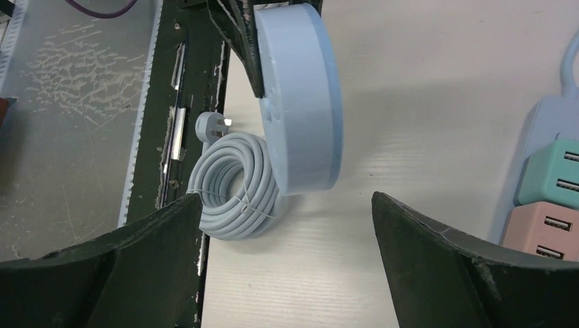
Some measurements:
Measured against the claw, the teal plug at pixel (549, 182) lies right.
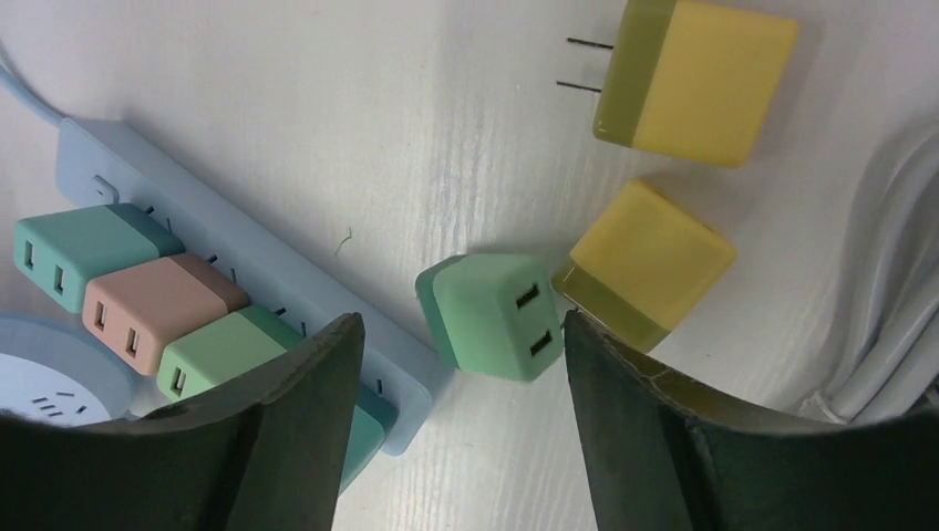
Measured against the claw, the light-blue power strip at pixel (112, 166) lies left.
